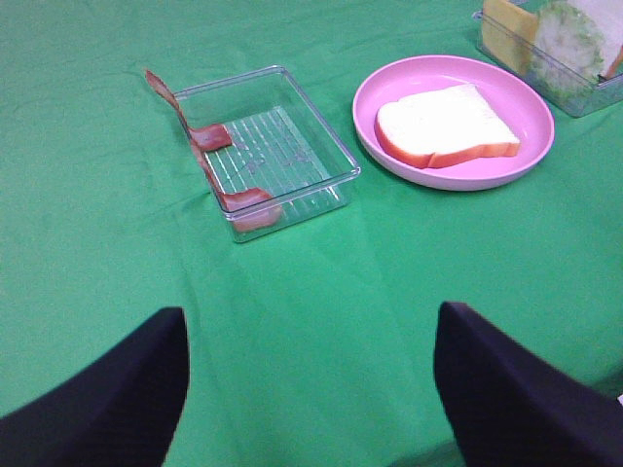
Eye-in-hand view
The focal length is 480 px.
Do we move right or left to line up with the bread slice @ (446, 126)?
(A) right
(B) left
A
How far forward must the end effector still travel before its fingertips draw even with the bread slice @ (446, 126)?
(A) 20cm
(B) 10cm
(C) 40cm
C
